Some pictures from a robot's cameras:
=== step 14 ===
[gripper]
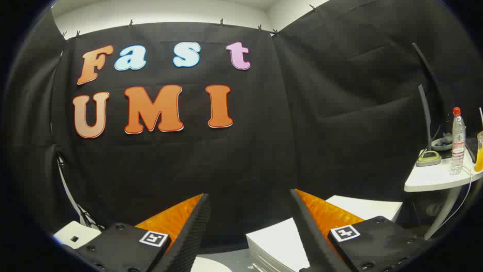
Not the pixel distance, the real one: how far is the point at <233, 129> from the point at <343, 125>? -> Roughly 751mm.
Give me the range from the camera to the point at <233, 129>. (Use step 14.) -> Roughly 1168mm.
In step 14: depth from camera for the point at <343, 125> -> Roughly 988mm.
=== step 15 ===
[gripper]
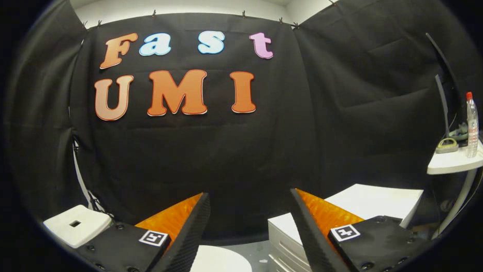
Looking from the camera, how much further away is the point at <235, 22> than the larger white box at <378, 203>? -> Roughly 699mm.
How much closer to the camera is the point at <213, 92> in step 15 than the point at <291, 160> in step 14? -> 255mm.
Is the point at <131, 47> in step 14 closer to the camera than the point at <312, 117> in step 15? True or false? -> True.
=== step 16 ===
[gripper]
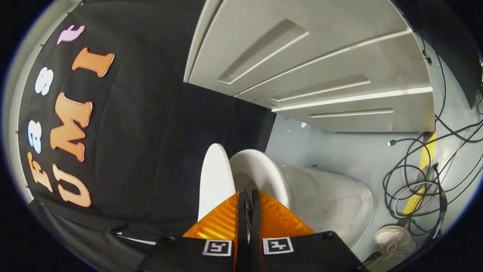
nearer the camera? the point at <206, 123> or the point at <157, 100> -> The point at <157, 100>.
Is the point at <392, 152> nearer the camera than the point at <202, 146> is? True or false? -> True.
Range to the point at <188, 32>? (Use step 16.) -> Roughly 822mm.
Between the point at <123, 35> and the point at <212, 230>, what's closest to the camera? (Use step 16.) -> The point at <212, 230>.
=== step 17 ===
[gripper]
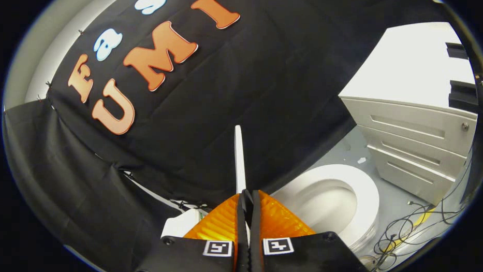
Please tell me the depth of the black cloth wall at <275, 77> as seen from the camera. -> Roughly 934mm.
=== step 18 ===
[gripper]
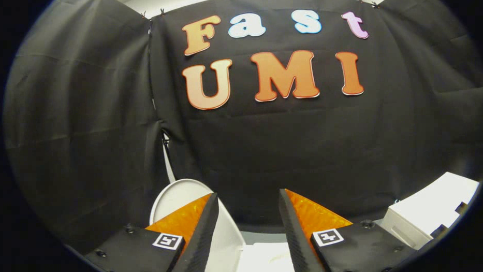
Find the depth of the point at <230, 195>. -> Roughly 1146mm.
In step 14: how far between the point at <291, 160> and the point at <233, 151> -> Roughly 496mm.
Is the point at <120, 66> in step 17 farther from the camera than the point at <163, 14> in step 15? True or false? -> False.
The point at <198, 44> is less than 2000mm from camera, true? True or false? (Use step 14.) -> True.
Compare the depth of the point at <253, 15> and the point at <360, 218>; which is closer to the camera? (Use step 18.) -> The point at <253, 15>.
